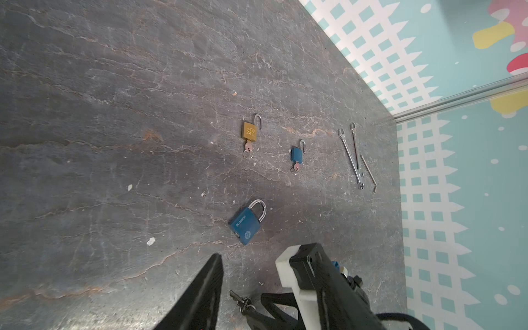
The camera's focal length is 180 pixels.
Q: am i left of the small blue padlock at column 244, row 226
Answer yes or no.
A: No.
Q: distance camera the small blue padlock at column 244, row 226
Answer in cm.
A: It's 26.1 centimetres away.
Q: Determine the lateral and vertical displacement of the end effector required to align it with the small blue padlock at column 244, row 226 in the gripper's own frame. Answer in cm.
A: Go 2.9 centimetres left and 10.8 centimetres down.
